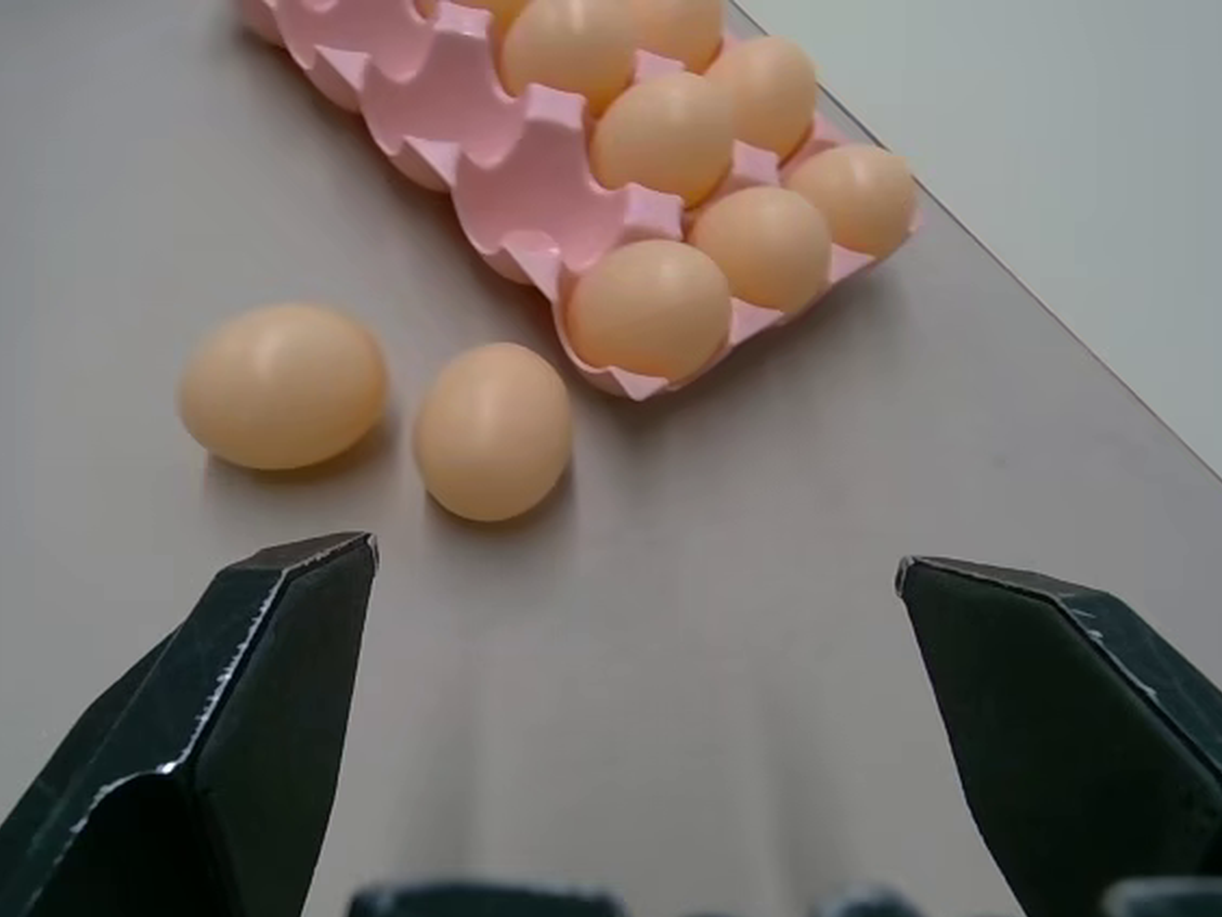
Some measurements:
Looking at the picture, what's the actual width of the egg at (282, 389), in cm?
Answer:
4.8 centimetres.
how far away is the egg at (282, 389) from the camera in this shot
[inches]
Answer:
7.9 inches.
